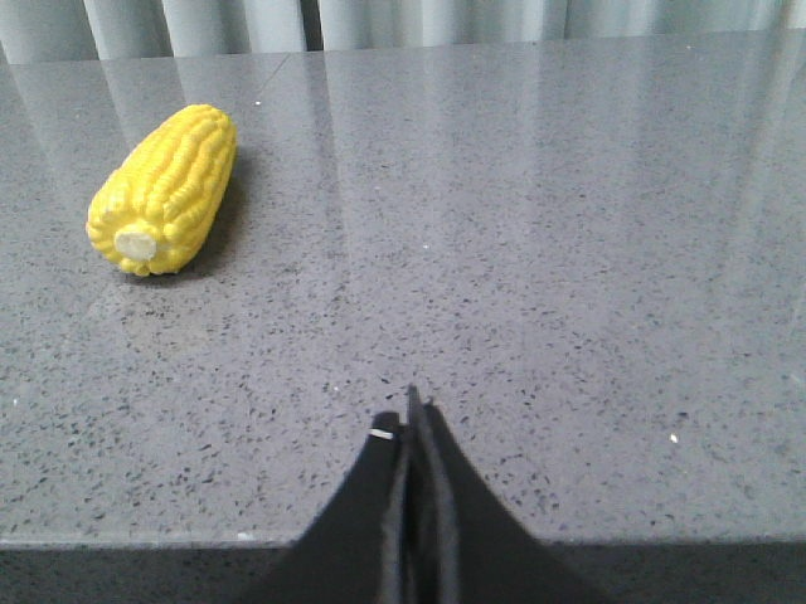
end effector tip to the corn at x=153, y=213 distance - 196mm
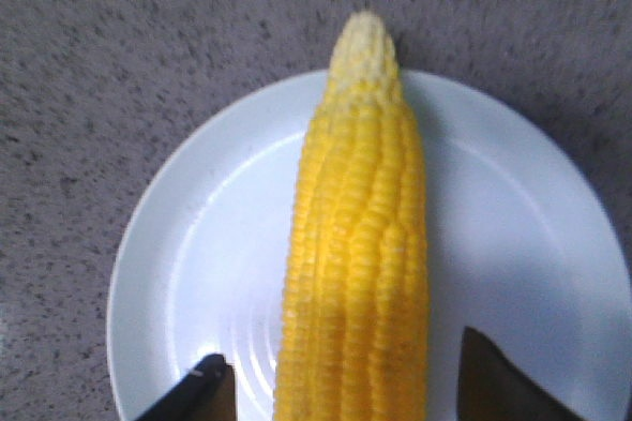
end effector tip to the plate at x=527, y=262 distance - 96mm
